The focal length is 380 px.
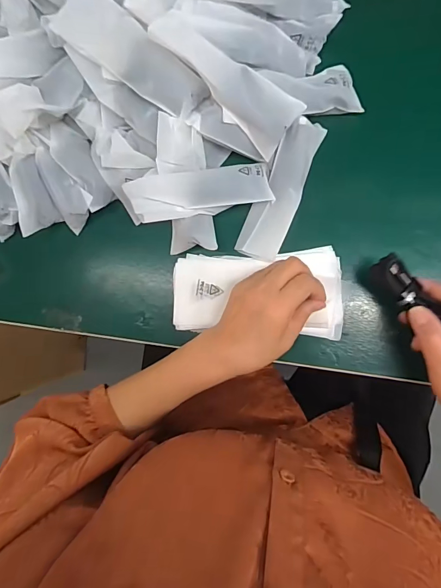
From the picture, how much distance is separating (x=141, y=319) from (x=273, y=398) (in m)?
0.179

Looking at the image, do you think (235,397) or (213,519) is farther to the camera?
(235,397)

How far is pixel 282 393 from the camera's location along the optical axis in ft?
1.460

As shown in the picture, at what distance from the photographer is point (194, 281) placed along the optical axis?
40.9 centimetres

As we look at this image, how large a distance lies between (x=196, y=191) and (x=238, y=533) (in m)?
0.302

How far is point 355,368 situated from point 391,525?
15.9 centimetres

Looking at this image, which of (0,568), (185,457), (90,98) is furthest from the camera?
(90,98)

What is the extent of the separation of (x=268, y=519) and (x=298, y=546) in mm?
23

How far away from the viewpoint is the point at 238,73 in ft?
1.116

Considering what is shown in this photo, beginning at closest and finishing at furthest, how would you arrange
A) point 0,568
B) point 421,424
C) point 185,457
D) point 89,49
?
1. point 0,568
2. point 185,457
3. point 89,49
4. point 421,424

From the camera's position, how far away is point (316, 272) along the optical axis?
384mm

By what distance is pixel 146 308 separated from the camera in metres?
0.444

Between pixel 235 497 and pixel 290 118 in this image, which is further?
pixel 290 118

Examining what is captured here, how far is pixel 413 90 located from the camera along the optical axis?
15.30 inches

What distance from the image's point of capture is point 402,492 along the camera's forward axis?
0.944 feet

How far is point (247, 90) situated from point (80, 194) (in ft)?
0.696

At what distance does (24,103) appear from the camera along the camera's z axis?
371 millimetres

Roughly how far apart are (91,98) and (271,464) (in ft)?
1.319

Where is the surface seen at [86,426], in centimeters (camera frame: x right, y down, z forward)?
(-12.9, 12.7, 36.0)

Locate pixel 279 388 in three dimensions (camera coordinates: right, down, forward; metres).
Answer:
(0.071, 0.114, 0.455)

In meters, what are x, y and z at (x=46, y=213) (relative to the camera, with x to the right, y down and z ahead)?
(-0.205, -0.095, 0.443)

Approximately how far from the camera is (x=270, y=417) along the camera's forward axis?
412mm

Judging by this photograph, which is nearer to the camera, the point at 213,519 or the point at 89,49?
the point at 213,519
